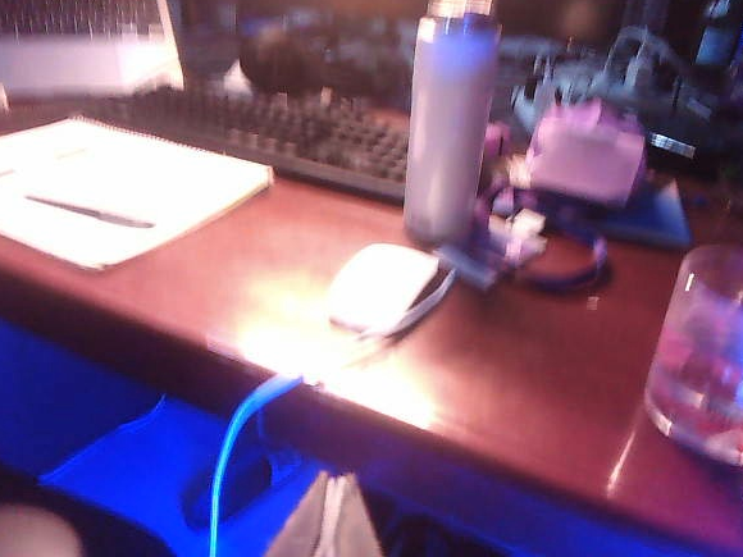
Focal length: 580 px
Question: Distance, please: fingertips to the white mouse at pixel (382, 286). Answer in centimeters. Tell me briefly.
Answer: I estimate 33.9 cm.

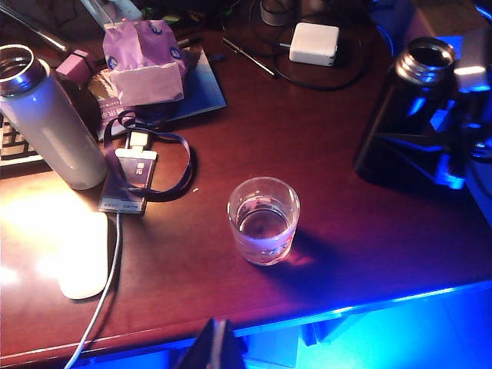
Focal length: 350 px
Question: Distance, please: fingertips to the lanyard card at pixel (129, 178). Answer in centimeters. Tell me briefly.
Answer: I estimate 44.5 cm.

